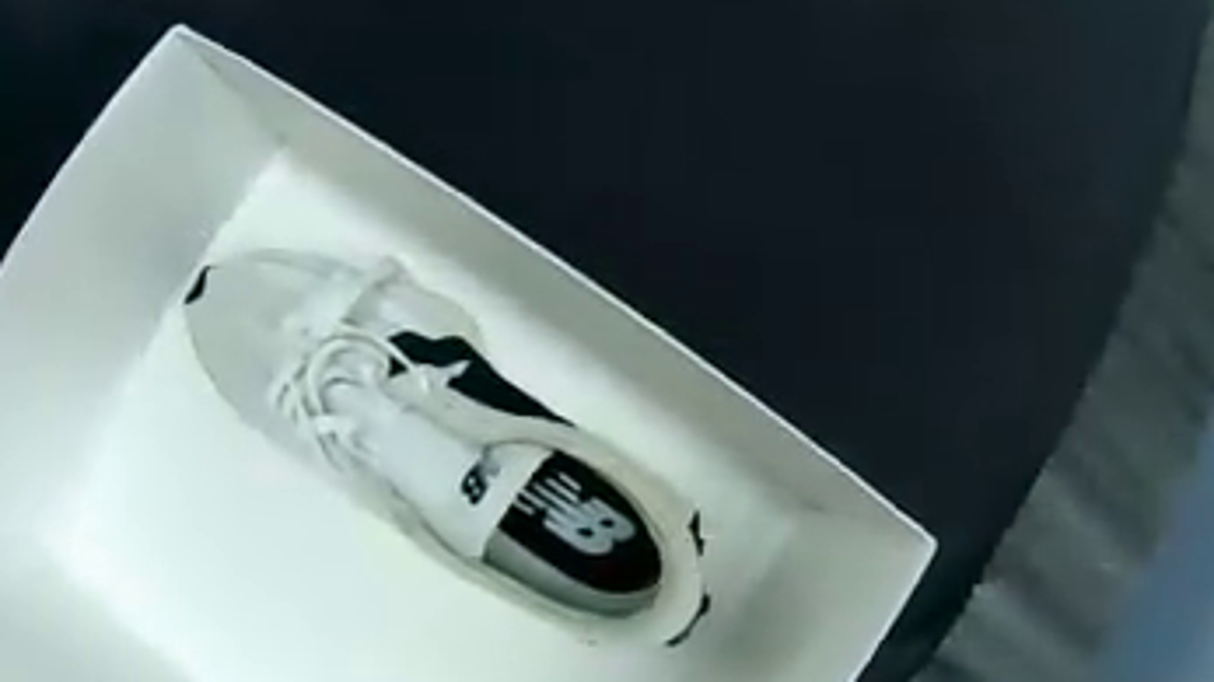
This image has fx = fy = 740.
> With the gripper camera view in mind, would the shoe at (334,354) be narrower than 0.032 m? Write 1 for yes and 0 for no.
0
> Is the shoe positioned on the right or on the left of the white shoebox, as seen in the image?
right
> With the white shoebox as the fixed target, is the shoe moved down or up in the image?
down
